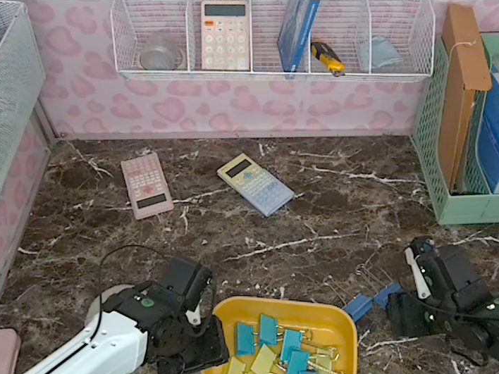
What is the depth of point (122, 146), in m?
1.23
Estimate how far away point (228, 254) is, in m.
1.03
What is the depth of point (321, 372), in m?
0.86
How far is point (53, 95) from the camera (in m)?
1.19
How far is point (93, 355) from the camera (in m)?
0.53
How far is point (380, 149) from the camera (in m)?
1.21
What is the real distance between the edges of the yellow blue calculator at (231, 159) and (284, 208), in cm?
17.1
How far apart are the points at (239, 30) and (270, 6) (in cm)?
7.8
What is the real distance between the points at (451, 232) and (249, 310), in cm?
43.9
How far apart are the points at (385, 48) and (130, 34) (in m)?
0.50
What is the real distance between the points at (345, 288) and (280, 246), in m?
0.15
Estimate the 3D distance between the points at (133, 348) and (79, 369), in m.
0.07
